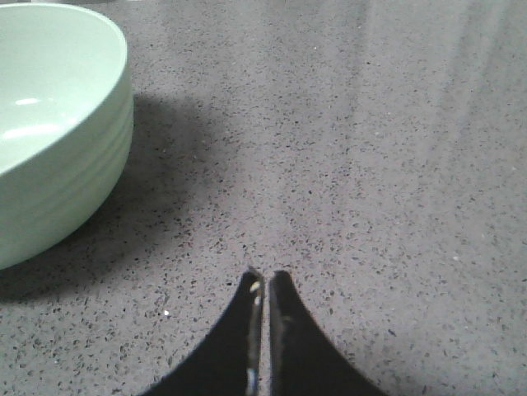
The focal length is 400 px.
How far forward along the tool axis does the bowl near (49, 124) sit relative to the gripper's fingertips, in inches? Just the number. 8.4
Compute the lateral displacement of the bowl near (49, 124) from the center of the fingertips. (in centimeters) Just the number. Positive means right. -16.4
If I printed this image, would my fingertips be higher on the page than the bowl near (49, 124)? no
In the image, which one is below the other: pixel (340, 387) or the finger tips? pixel (340, 387)
